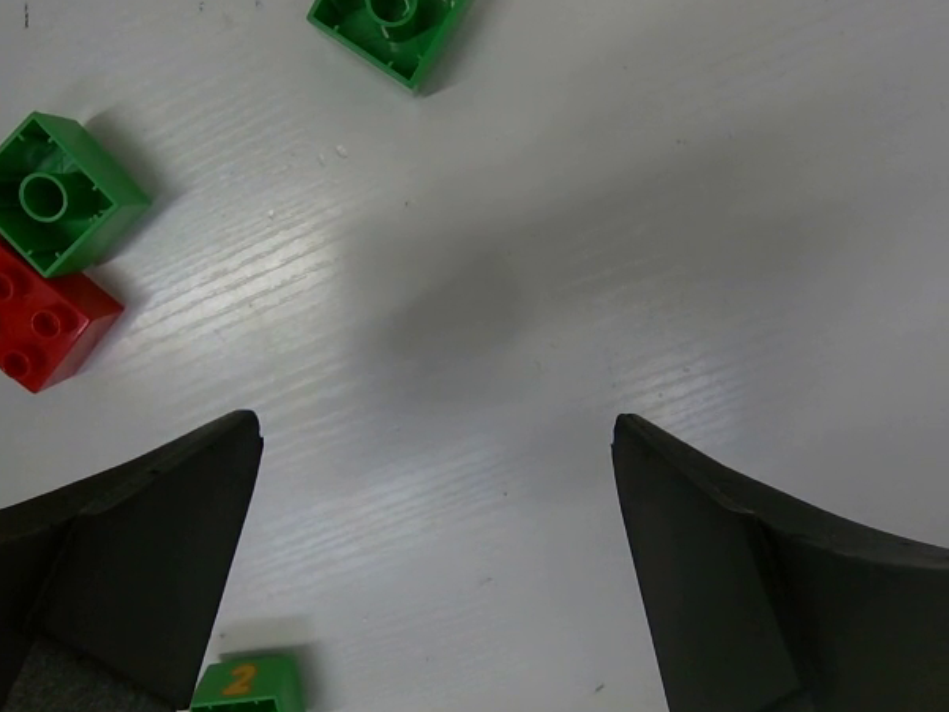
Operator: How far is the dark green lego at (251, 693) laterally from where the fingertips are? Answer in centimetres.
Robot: 6.3 centimetres to the left.
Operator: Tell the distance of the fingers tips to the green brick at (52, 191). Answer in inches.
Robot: 5.0 inches.
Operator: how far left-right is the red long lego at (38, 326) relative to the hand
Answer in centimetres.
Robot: 11.5 centimetres to the left.
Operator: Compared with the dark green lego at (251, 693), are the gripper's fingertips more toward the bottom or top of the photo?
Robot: Top.
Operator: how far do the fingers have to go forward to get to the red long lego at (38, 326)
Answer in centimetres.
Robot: 3.7 centimetres.
